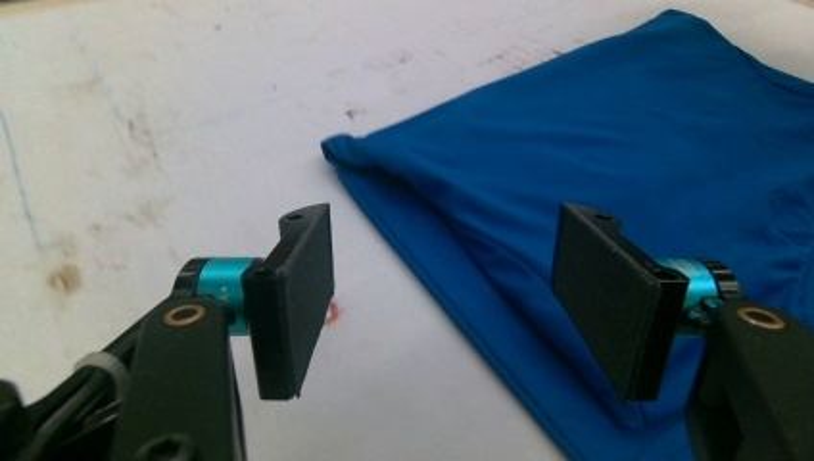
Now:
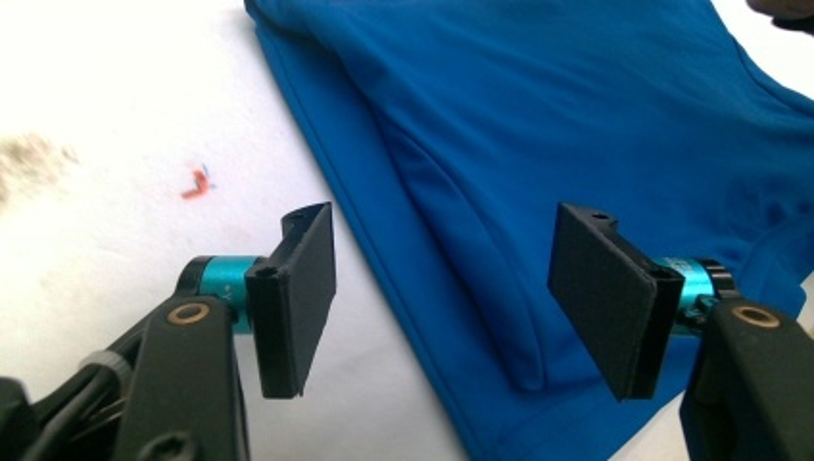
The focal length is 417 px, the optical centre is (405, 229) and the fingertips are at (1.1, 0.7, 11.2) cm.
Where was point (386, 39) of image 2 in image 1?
[438, 153]
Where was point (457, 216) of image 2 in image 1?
[533, 291]
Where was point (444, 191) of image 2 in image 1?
[518, 272]
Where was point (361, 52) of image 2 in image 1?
[420, 171]
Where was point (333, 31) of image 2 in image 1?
[394, 159]
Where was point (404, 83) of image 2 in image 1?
[460, 187]
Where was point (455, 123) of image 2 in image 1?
[513, 211]
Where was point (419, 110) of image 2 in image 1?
[482, 210]
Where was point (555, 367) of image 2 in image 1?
[650, 406]
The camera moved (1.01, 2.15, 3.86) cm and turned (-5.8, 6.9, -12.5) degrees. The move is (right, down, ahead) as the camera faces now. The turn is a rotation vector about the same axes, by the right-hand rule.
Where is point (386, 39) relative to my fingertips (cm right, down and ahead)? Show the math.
Same point in image 1: (438, 153)
Lens distortion: small
Corrected for the turn = (438, 153) rotated by (5.8, -6.9, 12.5) degrees = (409, 113)
Parallax in y = 113 - 39 = 74 px
Pixels from centre = 113 - 229 = -116 px
Depth = (focal length * move down - pixels from centre * move ahead) / parallax = (417 * 2.15 - (-116) * 3.86) / 74 = (896.55 - (-447.76)) / 74 = 1344.31 / 74 = 18.2 cm
Right of the camera = (x - centre x) * depth / focal length = (386 - 405) * 18.2 / 417 = -0.8 cm
Down from the camera = (y - centre y) * depth / focal length = (39 - 229) * 18.2 / 417 = -8.3 cm
From the fingertips = (right, down, depth) - fingertips = (-0.8, -8.3, 18.2) - (1.1, 0.7, 11.2) = (-1.9, -9.0, 7.0) cm
Between the fingers? no
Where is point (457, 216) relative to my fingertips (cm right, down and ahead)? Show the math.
Same point in image 1: (533, 291)
Lens distortion: small
Corrected for the turn = (533, 291) rotated by (5.8, -6.9, 12.5) degrees = (468, 267)
Parallax in y = 267 - 216 = 51 px
Pixels from centre = 267 - 229 = 38 px
Depth = (focal length * move down - pixels from centre * move ahead) / parallax = (417 * 2.15 - 38 * 3.86) / 51 = (896.55 - 146.68) / 51 = 749.87 / 51 = 14.7 cm
Right of the camera = (x - centre x) * depth / focal length = (457 - 405) * 14.7 / 417 = 1.8 cm
Down from the camera = (y - centre y) * depth / focal length = (216 - 229) * 14.7 / 417 = -0.5 cm
From the fingertips = (right, down, depth) - fingertips = (1.8, -0.5, 14.7) - (1.1, 0.7, 11.2) = (0.7, -1.2, 3.5) cm
Between the fingers? no
